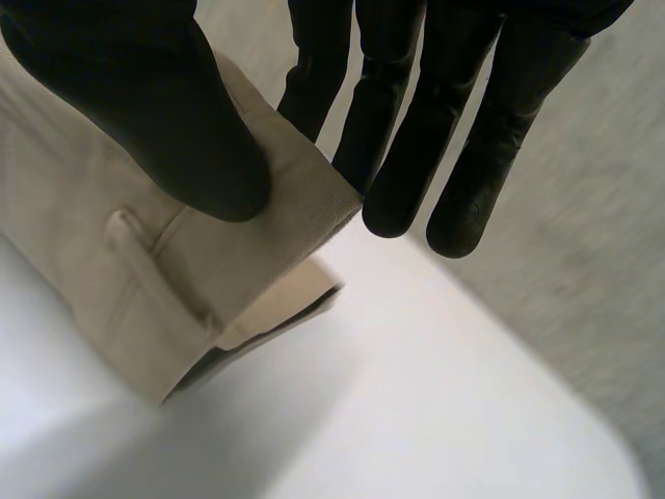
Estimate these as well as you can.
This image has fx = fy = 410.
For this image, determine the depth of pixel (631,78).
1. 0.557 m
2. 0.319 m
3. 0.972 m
1. 0.557 m
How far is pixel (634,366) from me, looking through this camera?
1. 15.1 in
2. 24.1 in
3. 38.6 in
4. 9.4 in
2. 24.1 in
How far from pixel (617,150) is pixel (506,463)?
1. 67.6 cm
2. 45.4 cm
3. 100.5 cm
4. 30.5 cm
2. 45.4 cm
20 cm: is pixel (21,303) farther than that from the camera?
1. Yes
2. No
1. Yes
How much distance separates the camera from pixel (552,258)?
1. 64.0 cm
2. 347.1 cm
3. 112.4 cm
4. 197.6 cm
1. 64.0 cm
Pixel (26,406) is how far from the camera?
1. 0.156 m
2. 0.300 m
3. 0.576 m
2. 0.300 m
